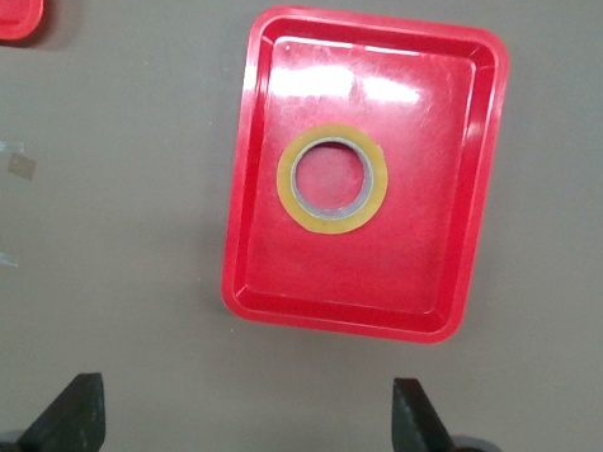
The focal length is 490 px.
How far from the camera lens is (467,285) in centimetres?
53.5

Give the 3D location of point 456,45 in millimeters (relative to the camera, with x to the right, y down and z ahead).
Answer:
(158, -184, 498)

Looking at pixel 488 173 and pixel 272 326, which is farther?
pixel 272 326

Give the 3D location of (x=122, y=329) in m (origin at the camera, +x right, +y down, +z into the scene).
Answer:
(-0.210, 0.121, 0.573)

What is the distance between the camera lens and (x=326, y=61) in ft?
1.700

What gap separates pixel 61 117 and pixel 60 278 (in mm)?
185

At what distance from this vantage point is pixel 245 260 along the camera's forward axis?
551 millimetres

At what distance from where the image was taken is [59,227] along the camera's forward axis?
0.553 metres

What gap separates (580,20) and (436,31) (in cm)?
15.8

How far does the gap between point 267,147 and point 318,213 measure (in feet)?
0.306

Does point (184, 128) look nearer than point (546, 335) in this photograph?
Yes

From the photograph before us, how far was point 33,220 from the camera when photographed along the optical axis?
551 mm

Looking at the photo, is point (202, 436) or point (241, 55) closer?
point (241, 55)

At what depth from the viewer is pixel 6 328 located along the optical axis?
0.574 m

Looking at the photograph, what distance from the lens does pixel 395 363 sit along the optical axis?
0.577 m

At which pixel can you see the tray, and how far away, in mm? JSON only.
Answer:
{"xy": [396, 278], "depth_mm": 559}

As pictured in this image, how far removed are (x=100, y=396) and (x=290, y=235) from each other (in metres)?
0.405

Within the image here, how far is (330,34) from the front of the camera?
19.82 inches
